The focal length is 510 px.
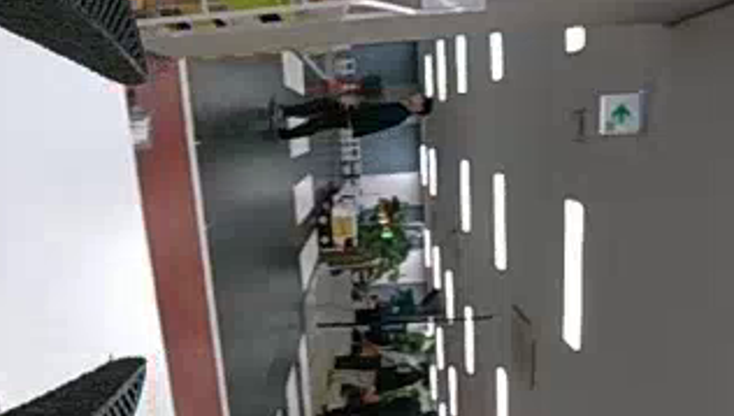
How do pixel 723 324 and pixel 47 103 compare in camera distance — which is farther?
pixel 723 324

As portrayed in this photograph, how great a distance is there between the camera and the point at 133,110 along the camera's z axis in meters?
2.004

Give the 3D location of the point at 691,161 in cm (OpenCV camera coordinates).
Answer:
(171.7, -24.6, 271.1)

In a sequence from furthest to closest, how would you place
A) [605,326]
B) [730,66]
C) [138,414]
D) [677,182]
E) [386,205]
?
[386,205], [605,326], [677,182], [730,66], [138,414]

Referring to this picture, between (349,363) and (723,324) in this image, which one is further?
(349,363)

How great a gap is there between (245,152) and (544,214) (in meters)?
2.968

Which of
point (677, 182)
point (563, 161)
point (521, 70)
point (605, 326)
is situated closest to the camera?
point (677, 182)

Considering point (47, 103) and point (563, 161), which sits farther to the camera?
point (563, 161)

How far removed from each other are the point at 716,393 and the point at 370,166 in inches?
278.33

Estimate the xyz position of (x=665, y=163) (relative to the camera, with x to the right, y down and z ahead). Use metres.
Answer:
(1.722, -0.254, 2.951)

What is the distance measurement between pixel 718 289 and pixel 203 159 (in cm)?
309.3

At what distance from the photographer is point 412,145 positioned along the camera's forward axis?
9.169 meters

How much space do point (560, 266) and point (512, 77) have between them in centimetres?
232.4

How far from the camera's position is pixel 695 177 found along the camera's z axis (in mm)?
2677

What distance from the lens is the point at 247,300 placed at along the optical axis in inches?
161.13

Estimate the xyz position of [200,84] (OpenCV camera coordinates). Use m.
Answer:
(-1.150, -0.852, 3.461)

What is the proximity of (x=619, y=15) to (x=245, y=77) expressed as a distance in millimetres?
3199

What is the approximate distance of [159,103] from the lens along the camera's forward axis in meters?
2.782

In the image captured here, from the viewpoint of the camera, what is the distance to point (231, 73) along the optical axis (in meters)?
4.195

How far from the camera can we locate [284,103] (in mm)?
6485

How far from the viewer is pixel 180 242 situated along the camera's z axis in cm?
294.6

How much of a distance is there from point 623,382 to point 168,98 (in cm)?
361.5

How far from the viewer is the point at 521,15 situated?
2387mm
